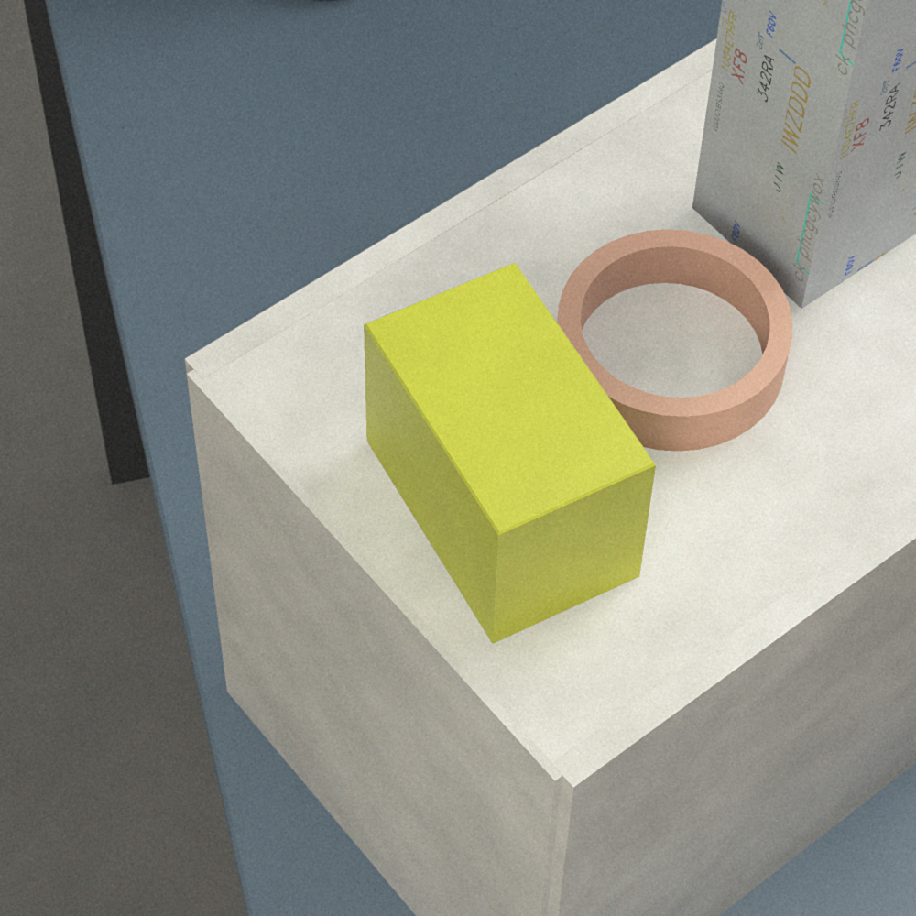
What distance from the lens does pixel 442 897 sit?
109.8 centimetres

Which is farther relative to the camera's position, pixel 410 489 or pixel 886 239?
pixel 886 239

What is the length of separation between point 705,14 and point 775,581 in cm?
62.2

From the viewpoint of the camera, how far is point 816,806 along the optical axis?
3.722ft

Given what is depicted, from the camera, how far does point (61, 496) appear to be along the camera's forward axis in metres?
2.157

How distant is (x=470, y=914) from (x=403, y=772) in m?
0.079

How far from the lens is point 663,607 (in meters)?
0.939

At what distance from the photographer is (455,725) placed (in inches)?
37.63

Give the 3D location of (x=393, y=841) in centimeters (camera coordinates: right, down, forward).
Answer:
(-2.9, 17.4, 111.5)

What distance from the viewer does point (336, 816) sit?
3.849 ft

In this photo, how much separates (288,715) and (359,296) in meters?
0.230

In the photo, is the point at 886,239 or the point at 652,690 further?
the point at 886,239

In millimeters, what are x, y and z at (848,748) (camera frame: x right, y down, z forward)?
(175, 130, 1103)

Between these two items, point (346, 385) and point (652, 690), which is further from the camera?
point (346, 385)

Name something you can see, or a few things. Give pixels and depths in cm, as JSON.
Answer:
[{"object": "box", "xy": [506, 451], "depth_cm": 88.3}]

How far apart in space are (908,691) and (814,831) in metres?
0.100

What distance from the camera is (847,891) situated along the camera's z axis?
1.162 meters

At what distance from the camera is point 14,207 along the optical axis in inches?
92.13
